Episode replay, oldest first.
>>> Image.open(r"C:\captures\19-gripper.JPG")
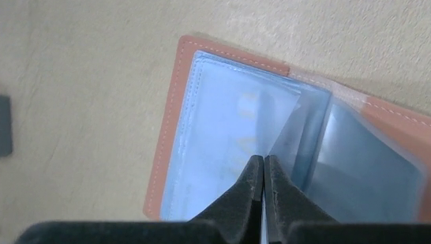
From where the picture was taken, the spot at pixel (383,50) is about 13.5 centimetres away.
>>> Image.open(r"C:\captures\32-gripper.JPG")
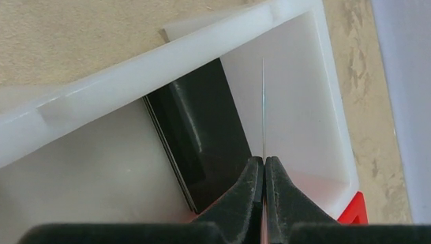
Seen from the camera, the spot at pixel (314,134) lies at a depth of 18.4 centimetres.
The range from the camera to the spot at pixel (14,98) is 14.1 centimetres.
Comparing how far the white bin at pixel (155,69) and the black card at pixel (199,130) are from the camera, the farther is the black card.
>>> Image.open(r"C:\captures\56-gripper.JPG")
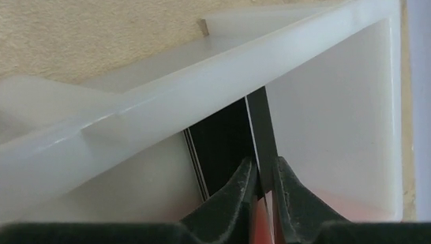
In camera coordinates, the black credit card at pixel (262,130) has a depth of 14.2 centimetres.
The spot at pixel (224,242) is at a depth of 5.7 centimetres.
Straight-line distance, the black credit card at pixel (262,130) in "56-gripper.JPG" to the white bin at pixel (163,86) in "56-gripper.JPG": 7.3 centimetres.
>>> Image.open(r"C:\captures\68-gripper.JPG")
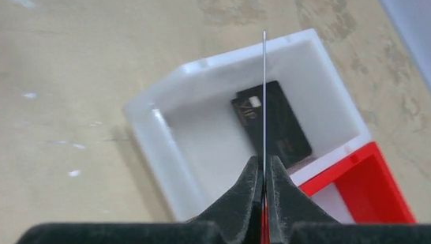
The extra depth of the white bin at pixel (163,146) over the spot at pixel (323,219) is 19.5 centimetres.
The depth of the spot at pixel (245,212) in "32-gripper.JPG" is 8.5 centimetres.
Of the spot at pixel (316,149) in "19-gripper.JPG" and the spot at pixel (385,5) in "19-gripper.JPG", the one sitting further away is the spot at pixel (316,149) in "19-gripper.JPG".
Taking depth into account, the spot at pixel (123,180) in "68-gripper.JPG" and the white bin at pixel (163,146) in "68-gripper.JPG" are 5.1 centimetres apart.
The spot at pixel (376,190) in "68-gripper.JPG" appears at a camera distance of 30.8 centimetres.
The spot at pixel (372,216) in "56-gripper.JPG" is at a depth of 17.1 centimetres.
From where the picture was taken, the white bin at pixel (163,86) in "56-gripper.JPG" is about 7.7 centimetres away.
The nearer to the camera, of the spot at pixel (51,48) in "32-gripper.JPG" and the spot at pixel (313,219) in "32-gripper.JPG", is the spot at pixel (313,219) in "32-gripper.JPG".
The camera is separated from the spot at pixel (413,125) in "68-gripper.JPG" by 43.9 centimetres.
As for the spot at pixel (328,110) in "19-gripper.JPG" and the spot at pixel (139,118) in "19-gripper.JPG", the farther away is the spot at pixel (139,118) in "19-gripper.JPG".
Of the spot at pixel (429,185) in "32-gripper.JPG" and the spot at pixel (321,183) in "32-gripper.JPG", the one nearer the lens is the spot at pixel (321,183) in "32-gripper.JPG".
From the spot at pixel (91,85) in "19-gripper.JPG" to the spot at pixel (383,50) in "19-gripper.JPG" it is 16.5 centimetres.
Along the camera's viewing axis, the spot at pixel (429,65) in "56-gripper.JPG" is 35.6 centimetres out.
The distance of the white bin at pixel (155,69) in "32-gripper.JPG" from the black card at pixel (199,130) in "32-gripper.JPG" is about 10.2 centimetres.
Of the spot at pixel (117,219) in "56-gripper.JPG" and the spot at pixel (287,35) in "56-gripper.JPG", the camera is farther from the spot at pixel (117,219) in "56-gripper.JPG".
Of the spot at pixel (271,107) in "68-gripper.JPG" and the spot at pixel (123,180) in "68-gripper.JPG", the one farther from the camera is the spot at pixel (271,107) in "68-gripper.JPG".
